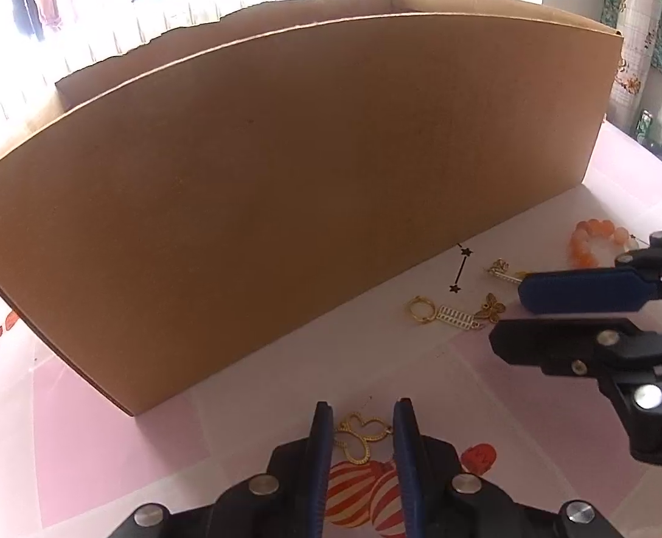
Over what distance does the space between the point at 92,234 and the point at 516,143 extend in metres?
0.173

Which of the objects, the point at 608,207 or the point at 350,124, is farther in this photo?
the point at 608,207

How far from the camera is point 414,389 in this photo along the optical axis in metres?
0.137

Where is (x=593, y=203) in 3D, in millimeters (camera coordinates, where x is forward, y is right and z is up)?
(207, 177, 52)

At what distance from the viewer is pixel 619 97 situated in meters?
1.160

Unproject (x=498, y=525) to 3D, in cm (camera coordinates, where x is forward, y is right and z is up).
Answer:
(5.6, 3.3, -5.0)

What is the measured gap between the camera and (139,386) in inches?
5.14

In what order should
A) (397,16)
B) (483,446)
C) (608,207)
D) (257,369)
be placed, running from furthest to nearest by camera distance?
1. (608,207)
2. (257,369)
3. (483,446)
4. (397,16)

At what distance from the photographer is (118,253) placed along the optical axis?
94mm

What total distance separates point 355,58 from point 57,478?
20.9 cm

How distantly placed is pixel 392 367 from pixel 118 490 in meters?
0.130

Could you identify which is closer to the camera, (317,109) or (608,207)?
(317,109)

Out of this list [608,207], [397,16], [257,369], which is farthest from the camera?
[608,207]

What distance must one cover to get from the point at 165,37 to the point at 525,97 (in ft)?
0.817

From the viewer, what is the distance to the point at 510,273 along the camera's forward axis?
0.562 feet

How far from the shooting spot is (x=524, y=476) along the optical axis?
0.105 m

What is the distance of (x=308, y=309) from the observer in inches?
6.21

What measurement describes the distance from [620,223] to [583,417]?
0.497ft

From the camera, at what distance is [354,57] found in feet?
0.303

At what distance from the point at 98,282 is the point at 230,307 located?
0.051 meters

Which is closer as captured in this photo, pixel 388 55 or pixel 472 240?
pixel 388 55

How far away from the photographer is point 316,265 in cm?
14.3

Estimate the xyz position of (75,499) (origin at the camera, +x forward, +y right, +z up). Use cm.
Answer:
(11.5, -12.0, -9.6)
